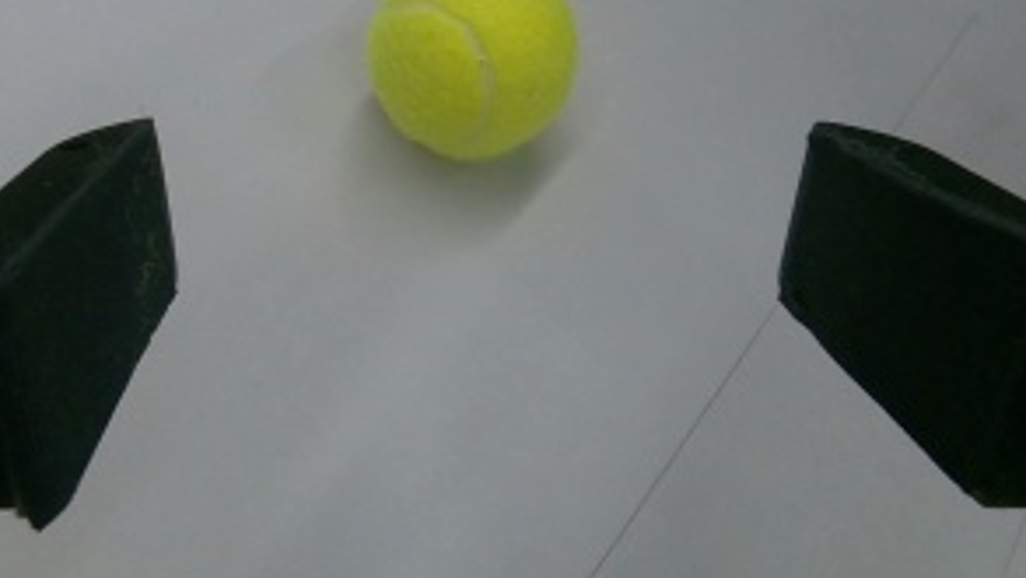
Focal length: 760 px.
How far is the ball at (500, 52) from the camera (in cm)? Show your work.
Real size: about 6.3 cm
Edges: (369, 52), (576, 52)
Size in pixels = 576 - 369 = 207 px
Distance from the camera = focal length * real size / size in pixels = 760 * 6.3 / 207 = 23.1 cm
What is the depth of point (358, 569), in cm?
19.3
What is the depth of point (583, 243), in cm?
25.4
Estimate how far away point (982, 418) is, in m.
0.073
